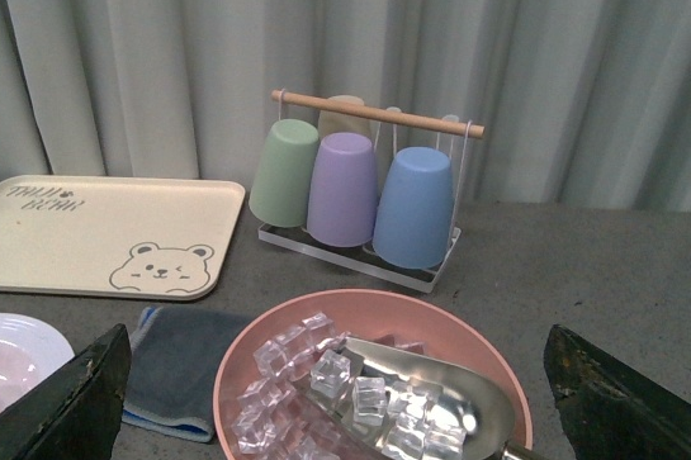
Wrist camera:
**Question:** What left-right and up-down translation of the end effector aligns it with the metal spoon at (472, 401), leaving depth alone, in inches? Just the number. Count right and down as positive.
**Answer:** [4.3, 7.3]

**Question:** Along the line the hand is pointing, how far ahead of the fingertips does the metal spoon at (472, 401) lie, in inches? Just the number.
**Answer:** 5.6

